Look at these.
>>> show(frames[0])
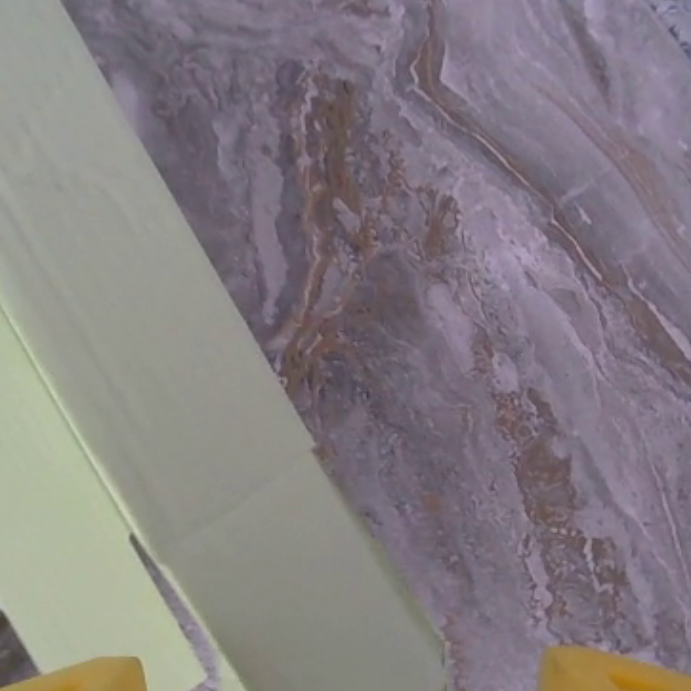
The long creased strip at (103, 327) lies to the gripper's left.
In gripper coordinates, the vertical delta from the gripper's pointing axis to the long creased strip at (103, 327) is 3.6 centimetres up.
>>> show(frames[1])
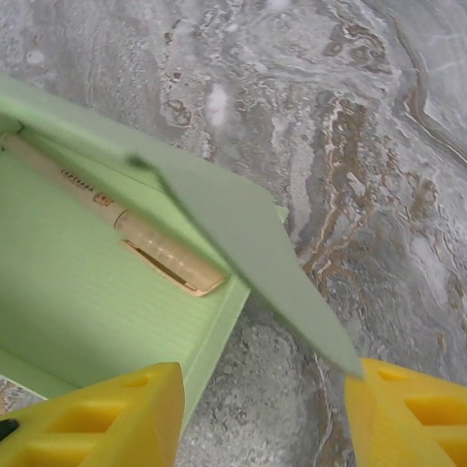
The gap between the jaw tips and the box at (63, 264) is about 13.3 centimetres.
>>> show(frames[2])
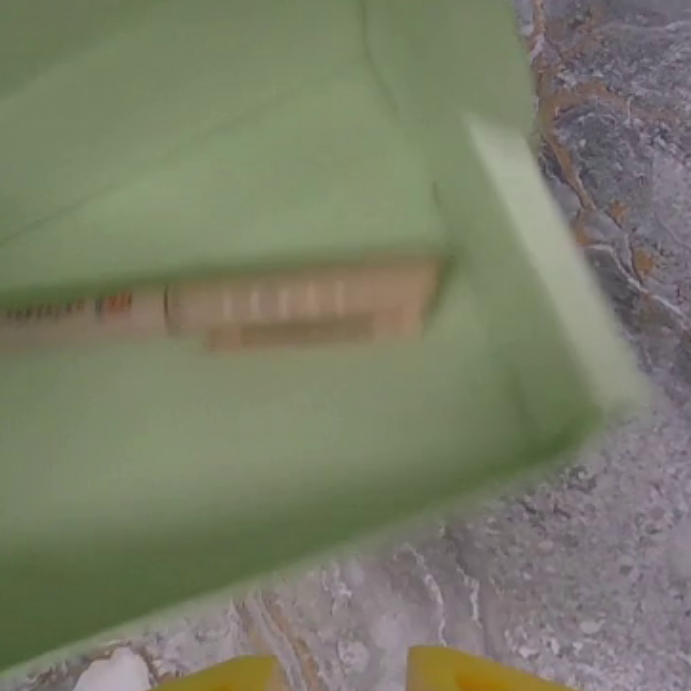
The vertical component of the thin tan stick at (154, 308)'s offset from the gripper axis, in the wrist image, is 2.1 centimetres up.
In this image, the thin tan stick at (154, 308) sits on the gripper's left.
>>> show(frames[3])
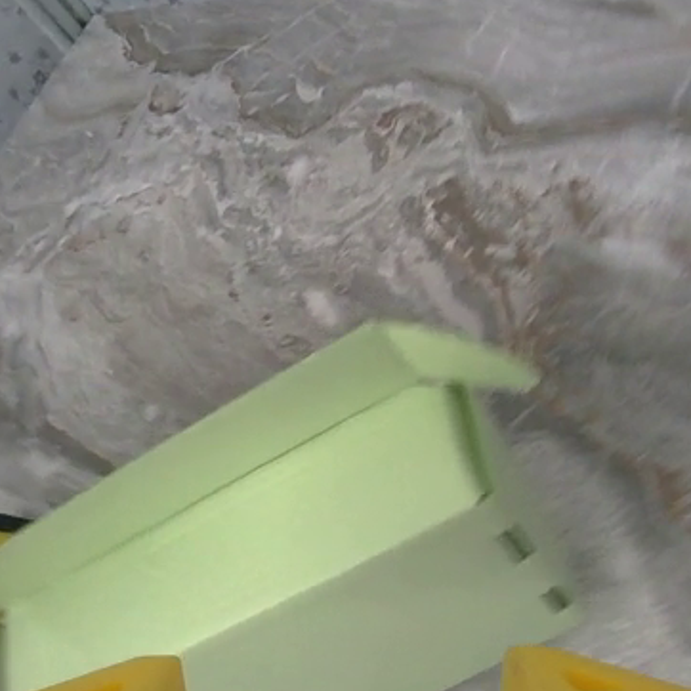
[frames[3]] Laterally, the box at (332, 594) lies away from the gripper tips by 0.1 centimetres left.
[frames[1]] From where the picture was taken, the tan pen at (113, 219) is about 19.0 centimetres away.
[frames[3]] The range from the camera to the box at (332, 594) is 18.1 centimetres.
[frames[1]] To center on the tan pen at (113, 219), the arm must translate left.
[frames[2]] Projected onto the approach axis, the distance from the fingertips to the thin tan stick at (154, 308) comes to 8.8 centimetres.
